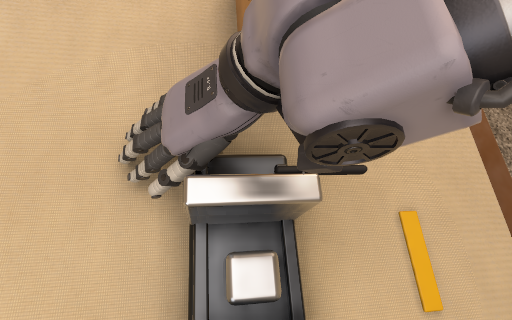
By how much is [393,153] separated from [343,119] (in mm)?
348

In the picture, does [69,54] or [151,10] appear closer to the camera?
[69,54]

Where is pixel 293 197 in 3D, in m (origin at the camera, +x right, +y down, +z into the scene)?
(0.032, 0.032, 0.248)

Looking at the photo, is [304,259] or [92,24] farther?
[92,24]

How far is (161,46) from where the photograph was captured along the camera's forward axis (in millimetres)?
431

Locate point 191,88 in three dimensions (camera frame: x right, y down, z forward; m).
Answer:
(-0.057, -0.063, 0.255)

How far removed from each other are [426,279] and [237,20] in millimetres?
451

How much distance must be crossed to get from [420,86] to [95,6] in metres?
0.498

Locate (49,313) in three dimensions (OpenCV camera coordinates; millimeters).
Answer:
(-204, 152, 288)

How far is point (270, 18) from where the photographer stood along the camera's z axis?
0.494 feet

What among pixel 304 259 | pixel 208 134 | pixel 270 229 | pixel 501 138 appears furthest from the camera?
pixel 501 138

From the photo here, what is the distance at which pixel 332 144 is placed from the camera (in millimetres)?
132

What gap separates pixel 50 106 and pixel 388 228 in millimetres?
460

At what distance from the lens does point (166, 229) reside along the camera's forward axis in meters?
0.335

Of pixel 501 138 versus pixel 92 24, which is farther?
pixel 501 138

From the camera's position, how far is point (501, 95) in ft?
0.309

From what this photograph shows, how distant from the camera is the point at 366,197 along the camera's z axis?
1.277 ft

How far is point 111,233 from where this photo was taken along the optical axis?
32.4 centimetres

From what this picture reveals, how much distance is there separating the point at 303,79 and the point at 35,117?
1.238 ft

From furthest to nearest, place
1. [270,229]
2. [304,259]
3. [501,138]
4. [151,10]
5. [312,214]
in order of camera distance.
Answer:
[501,138] → [151,10] → [312,214] → [304,259] → [270,229]

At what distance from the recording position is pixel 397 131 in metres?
0.120

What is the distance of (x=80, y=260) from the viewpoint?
30.9 centimetres

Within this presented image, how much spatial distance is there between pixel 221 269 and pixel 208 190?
0.355ft
